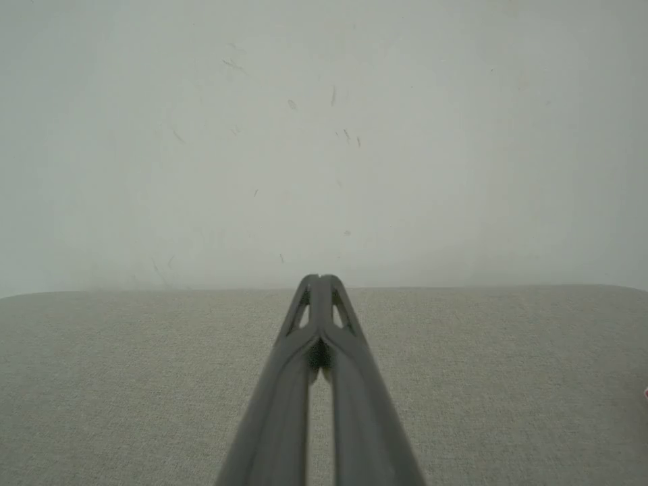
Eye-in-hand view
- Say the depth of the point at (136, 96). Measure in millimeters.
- 522 millimeters
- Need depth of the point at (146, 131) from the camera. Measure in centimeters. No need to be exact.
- 54 centimeters
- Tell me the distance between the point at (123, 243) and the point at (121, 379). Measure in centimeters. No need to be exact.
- 41 centimeters
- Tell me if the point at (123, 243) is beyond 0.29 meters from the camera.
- yes
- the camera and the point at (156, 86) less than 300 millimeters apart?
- no
